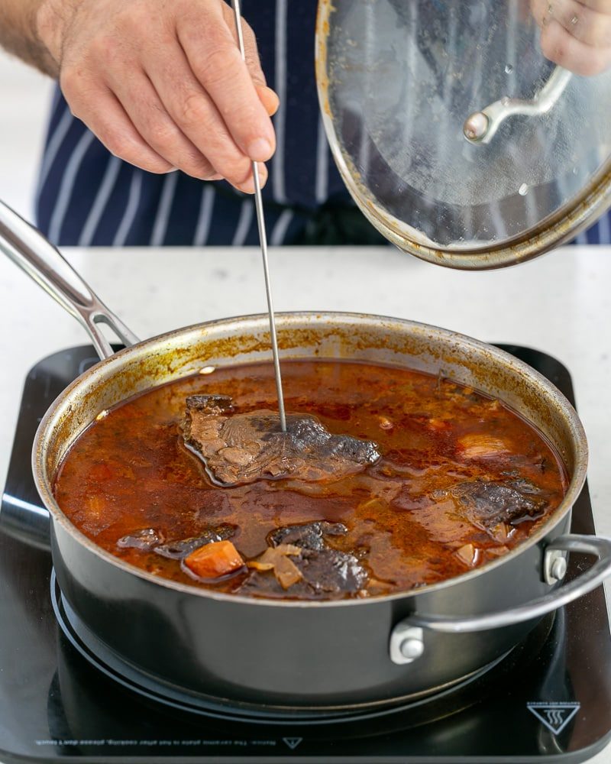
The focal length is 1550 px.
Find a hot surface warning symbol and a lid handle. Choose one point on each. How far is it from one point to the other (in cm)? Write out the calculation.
Hot surface warning symbol: at (554, 714), depth ~ 71.4 cm
Lid handle: at (514, 106), depth ~ 77.2 cm
Offset in the image plane ~ 29.0 cm
Depth offset = 77.2 - 71.4 = 5.8 cm
Total distance = sqrt(offset in the image plane**2 + depth offset**2) = sqrt(29.0**2 + 5.8**2) = 29.6 cm
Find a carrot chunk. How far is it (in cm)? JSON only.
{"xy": [214, 560], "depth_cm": 73.6}
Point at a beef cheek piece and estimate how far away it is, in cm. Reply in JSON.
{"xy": [268, 444], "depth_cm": 83.4}
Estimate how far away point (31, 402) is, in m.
0.948
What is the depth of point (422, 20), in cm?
79.7
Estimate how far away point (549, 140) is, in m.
0.758
